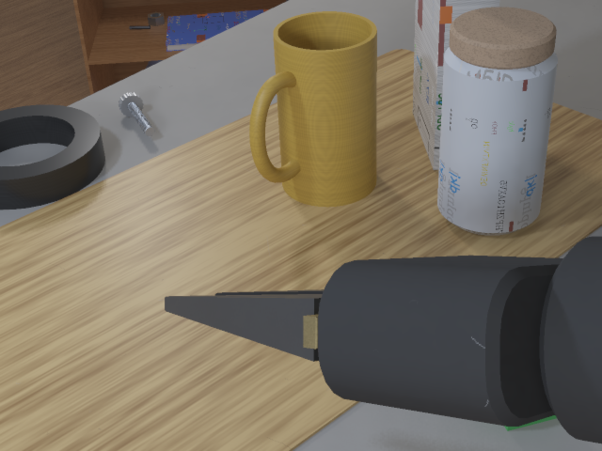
<question>What's the length of the vector from the mug at (322, 108) to the jar at (496, 118)? Answer in inches. Number only.</question>
<answer>4.4</answer>
<question>The jar at (496, 118) — depth? Answer in inches. Number only.</question>
<answer>21.8</answer>
<question>Give me the depth of the bolt at (134, 110). Answer in inches. Number only.</question>
<answer>29.5</answer>
<question>the depth at the mug at (322, 108)? Answer in inches. Number only.</question>
<answer>23.6</answer>
<question>How far is the bolt at (134, 110) to the point at (550, 253)? Answer in inches. Number only.</question>
<answer>13.6</answer>
<question>how far is it the point at (529, 436) to the point at (435, 37)
Answer in inches. Number only.</question>
<answer>11.0</answer>
<question>What is the true 3D distance from the point at (514, 198) to the point at (60, 190)? Answer in inches. Number only.</question>
<answer>12.2</answer>
